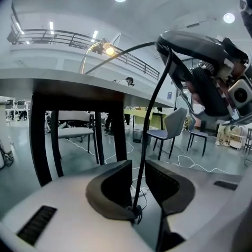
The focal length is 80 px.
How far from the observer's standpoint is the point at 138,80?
11.932 ft

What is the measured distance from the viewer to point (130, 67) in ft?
10.25

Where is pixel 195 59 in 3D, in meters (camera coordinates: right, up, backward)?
(3.775, 3.837, -2.620)

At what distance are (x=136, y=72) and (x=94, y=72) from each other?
6.358 ft

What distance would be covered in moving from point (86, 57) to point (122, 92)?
3.48 m

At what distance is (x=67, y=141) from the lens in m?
1.51

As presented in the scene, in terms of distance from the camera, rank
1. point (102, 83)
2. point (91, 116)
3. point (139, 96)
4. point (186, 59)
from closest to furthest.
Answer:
point (102, 83) < point (139, 96) < point (91, 116) < point (186, 59)

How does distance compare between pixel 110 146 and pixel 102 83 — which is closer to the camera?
pixel 102 83

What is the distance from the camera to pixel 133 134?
1.77 m

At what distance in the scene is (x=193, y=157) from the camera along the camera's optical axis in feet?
3.64

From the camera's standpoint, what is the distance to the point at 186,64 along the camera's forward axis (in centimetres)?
310.4

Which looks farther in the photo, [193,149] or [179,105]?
[179,105]

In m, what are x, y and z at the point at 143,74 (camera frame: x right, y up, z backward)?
(0.809, 2.677, -3.575)

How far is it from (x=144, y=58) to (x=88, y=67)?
320.3 cm

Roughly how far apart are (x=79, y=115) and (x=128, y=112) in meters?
1.10

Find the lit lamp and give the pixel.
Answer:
(109, 49)

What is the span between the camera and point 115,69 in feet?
9.53

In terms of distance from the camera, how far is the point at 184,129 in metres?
3.46
